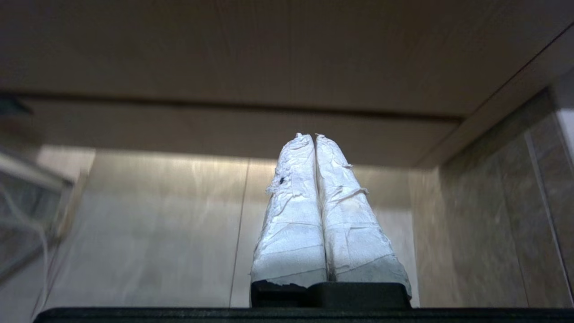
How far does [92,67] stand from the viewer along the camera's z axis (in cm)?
49.0

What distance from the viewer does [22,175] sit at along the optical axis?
2.614ft

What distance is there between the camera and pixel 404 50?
0.424 m

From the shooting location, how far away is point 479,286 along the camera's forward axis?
24.12 inches

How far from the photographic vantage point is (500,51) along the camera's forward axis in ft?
1.370

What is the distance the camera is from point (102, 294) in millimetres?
828

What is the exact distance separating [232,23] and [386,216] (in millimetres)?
785

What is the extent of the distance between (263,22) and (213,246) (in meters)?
0.687

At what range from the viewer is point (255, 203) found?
927 millimetres

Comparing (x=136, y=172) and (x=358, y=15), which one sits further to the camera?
(x=136, y=172)

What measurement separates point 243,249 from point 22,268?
66.3 centimetres

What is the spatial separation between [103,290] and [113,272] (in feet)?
0.168

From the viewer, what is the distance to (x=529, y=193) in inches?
19.53

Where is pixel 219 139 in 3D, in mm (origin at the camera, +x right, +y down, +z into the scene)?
(-163, -55, 691)

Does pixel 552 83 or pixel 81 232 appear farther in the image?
pixel 81 232

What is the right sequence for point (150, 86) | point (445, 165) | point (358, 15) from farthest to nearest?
point (445, 165) > point (150, 86) > point (358, 15)

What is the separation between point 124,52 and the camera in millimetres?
449

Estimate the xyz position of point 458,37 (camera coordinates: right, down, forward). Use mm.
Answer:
(236, -174, 399)

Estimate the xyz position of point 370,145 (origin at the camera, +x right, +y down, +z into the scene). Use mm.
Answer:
(191, -41, 673)

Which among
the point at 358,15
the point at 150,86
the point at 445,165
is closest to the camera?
the point at 358,15

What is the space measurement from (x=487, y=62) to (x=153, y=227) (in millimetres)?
934

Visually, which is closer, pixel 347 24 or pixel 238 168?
pixel 347 24

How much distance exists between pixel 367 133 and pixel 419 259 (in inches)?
19.28
